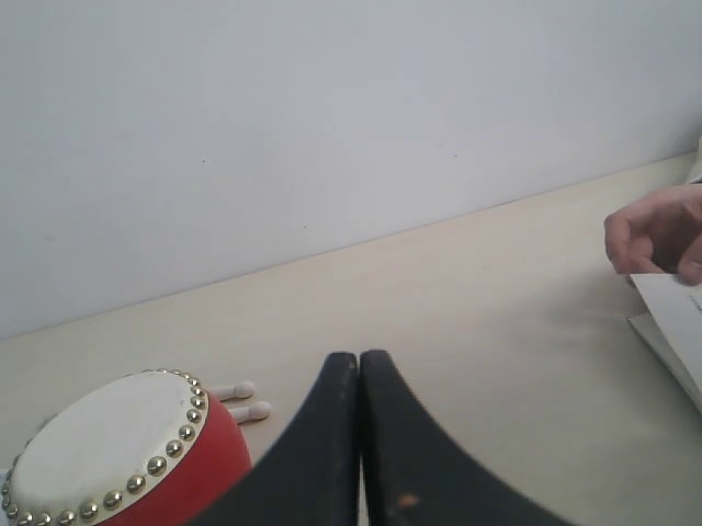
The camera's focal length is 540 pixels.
I'd like to know which is nearer the camera: pixel column 388, row 318 or pixel column 204, row 416.
A: pixel column 204, row 416 B: pixel column 388, row 318
A
Which one's further back, pixel column 276, row 491 or pixel column 249, row 65?
A: pixel column 249, row 65 B: pixel column 276, row 491
A
Could you estimate how far pixel column 332, row 501 is from the camera?
A: 65 millimeters B: 433 millimeters C: 123 millimeters D: 231 millimeters
A
what depth is pixel column 660, row 99 at
A: 626 millimeters B: 1134 millimeters
A
